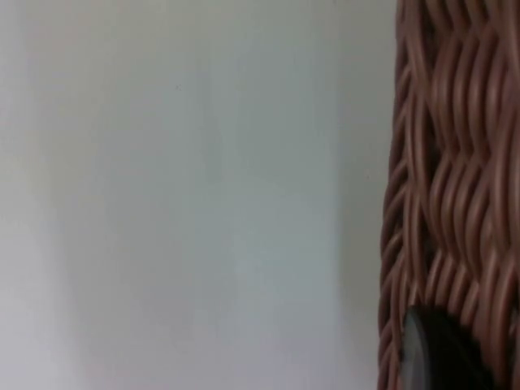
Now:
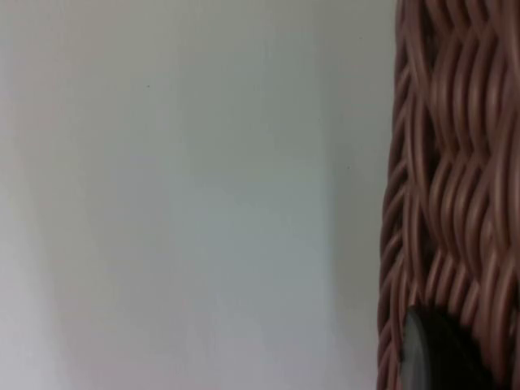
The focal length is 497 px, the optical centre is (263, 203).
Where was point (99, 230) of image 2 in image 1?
[121, 228]
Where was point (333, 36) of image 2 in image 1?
[362, 47]
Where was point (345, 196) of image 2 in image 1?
[365, 206]
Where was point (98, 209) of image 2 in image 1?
[122, 207]
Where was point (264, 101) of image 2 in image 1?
[290, 108]
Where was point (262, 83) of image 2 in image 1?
[289, 90]
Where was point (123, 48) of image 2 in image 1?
[156, 49]
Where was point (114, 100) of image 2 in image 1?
[143, 100]
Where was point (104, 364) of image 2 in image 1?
[118, 361]
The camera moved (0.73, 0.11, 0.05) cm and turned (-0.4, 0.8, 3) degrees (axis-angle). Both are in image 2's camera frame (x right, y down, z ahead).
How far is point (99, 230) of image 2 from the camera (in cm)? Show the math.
In image 1: (121, 228)
Lens distortion: small
Corrected for the turn = (121, 228) rotated by (0.4, -0.8, -3) degrees = (115, 232)
Parallax in x = 115 − 99 = 16 px
Pixels from centre = 115 − 263 = -148 px
Depth = (focal length × move right − pixels from centre × move ahead) / parallax = (497 × 0.73 − (-148) × 0.05) / 16 = (362.81 − (-7.4)) / 16 = 370.21 / 16 = 23.1 cm
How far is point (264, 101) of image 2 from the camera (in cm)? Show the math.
In image 1: (290, 108)
Lens distortion: small
Corrected for the turn = (290, 108) rotated by (0.4, -0.8, -3) degrees = (278, 103)
Parallax in x = 278 − 264 = 14 px
Pixels from centre = 278 − 263 = 15 px
Depth = (focal length × move right − pixels from centre × move ahead) / parallax = (497 × 0.73 − 15 × 0.05) / 14 = (362.81 − 0.75) / 14 = 362.06 / 14 = 25.9 cm
